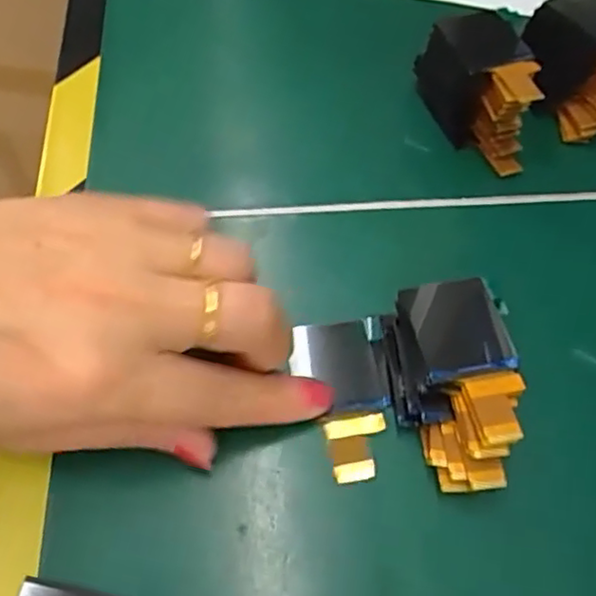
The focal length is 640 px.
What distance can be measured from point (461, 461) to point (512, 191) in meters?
0.120

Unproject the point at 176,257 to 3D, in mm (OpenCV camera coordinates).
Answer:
(-35, -12, 178)

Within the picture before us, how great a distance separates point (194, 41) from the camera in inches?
14.28

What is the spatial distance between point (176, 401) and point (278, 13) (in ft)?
0.815

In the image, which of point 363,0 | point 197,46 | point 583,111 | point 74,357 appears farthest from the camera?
point 197,46

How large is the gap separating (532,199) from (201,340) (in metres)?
0.157

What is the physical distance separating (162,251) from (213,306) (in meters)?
0.021

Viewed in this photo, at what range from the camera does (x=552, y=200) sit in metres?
0.263

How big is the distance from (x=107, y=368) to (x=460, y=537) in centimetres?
11.5

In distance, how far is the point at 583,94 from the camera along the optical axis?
0.276 meters

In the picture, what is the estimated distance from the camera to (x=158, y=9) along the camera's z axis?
338 millimetres

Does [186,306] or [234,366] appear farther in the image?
[234,366]

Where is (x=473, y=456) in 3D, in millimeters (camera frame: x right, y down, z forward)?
(50, 45, 193)

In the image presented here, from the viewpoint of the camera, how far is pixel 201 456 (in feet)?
0.642

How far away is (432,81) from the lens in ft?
0.916

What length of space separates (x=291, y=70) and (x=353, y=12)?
0.057 m

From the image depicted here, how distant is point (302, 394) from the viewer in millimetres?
203

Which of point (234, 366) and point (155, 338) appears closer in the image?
point (155, 338)

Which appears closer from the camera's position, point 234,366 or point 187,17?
point 234,366

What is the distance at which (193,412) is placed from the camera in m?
0.180

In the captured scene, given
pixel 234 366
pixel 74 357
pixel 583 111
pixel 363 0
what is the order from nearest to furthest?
pixel 74 357 < pixel 234 366 < pixel 583 111 < pixel 363 0

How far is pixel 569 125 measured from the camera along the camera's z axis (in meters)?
0.277

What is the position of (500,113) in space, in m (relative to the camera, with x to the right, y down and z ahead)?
(0.077, -0.071, 0.247)
